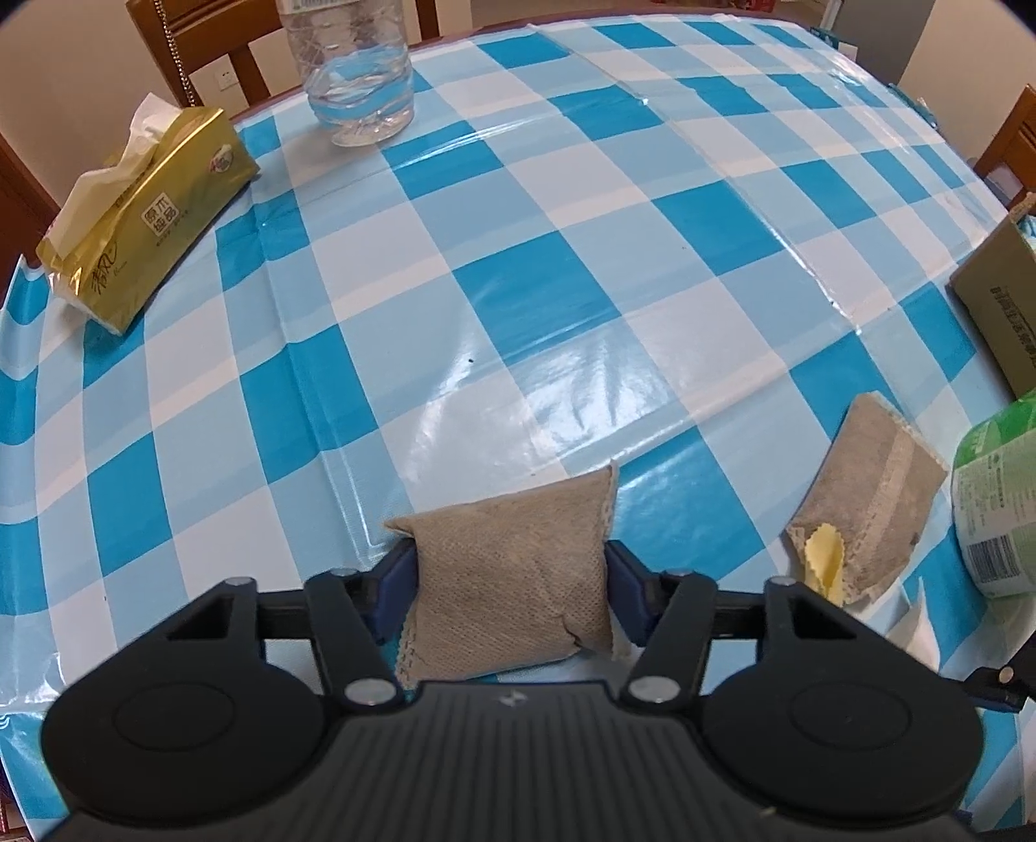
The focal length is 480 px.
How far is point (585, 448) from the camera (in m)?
0.178
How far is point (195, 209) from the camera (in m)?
0.209
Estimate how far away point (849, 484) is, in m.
0.158
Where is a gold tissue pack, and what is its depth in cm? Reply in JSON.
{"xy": [149, 214], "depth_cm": 18.3}
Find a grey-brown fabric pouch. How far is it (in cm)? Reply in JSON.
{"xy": [512, 569], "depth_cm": 13.9}
